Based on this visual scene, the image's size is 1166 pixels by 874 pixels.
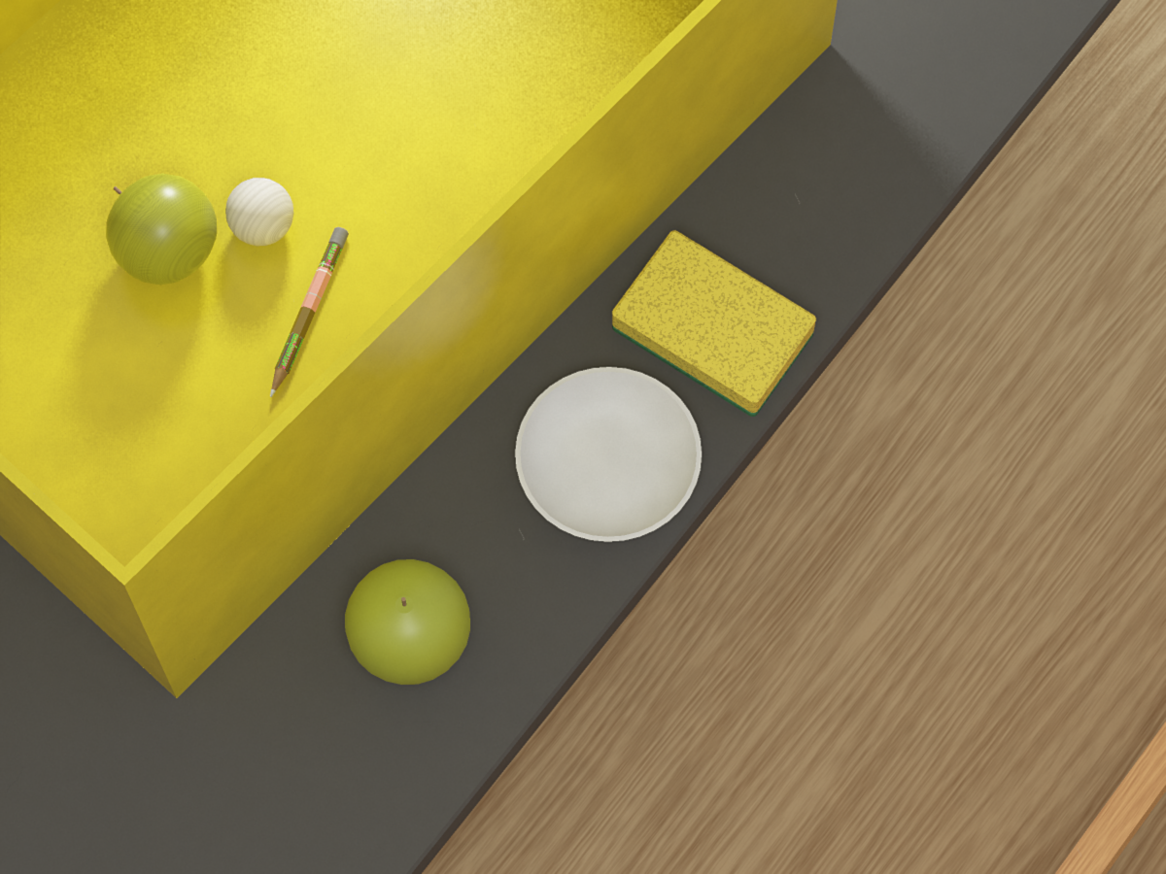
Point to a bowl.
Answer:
[608, 453]

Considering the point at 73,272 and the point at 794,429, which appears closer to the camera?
the point at 73,272

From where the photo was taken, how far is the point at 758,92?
1.946 metres

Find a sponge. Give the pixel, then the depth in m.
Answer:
(713, 322), 1.902 m

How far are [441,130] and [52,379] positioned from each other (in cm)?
29.5

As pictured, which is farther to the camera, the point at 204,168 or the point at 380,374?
the point at 204,168

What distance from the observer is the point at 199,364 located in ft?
6.296

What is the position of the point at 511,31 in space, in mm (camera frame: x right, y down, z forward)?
(-47, -265, 2002)

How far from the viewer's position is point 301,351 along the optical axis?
75.67 inches

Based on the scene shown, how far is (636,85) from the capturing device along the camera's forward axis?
68.86 inches

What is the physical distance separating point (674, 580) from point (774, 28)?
872 mm

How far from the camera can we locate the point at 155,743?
6.022 feet

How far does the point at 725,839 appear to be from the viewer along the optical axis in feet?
8.486

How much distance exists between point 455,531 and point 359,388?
186 millimetres

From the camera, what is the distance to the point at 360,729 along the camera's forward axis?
1838mm

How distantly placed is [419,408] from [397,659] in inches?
6.04

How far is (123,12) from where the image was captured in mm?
2008

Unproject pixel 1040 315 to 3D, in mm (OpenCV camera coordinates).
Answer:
(411, -110, 2756)
